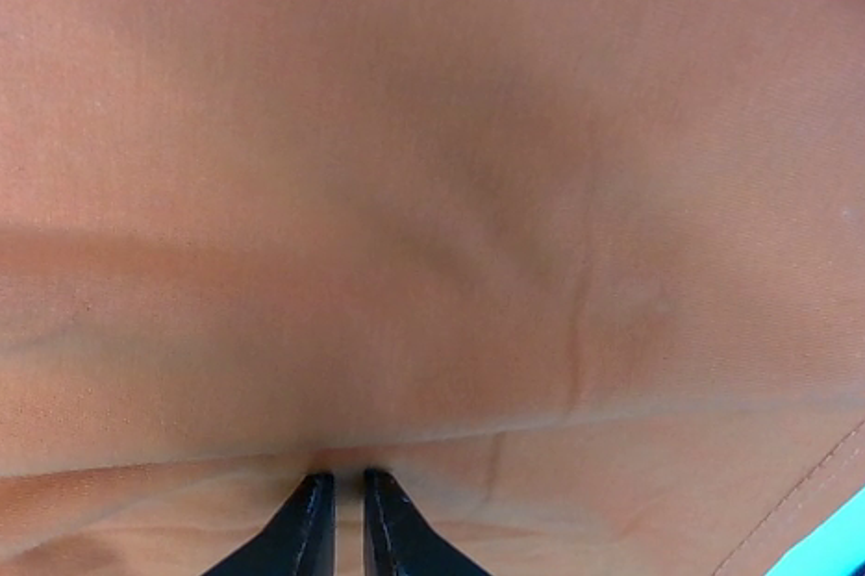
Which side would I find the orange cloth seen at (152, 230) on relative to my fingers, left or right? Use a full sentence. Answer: To line up with the orange cloth seen at (152, 230), the gripper must shift left.
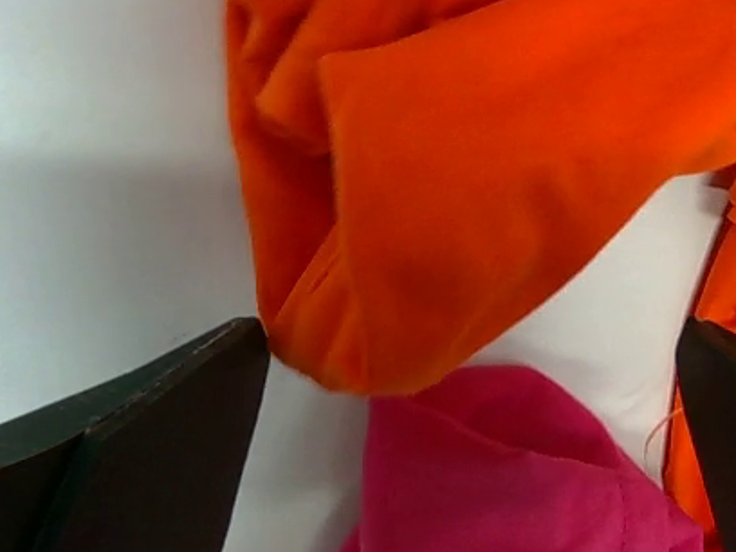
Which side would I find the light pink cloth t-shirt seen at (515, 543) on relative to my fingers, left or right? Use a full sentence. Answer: To line up with the light pink cloth t-shirt seen at (515, 543), the gripper must shift right.
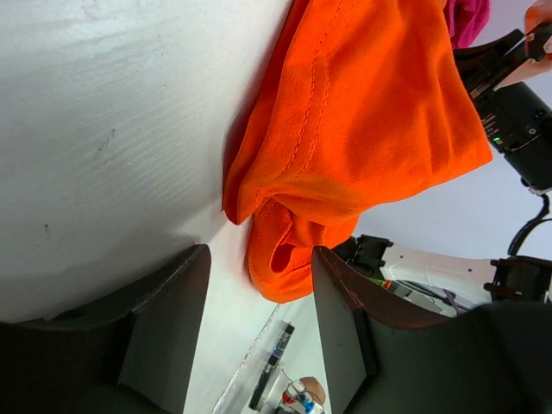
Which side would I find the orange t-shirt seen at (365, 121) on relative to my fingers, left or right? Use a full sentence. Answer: To line up with the orange t-shirt seen at (365, 121), the gripper must shift right.
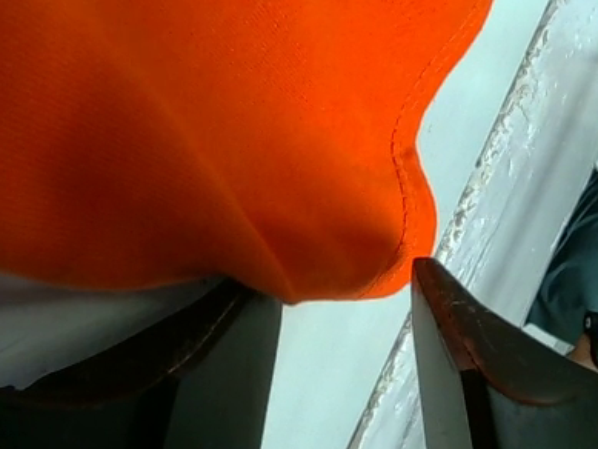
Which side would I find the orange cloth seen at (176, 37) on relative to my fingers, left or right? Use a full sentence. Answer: To line up with the orange cloth seen at (176, 37), the gripper must shift left.
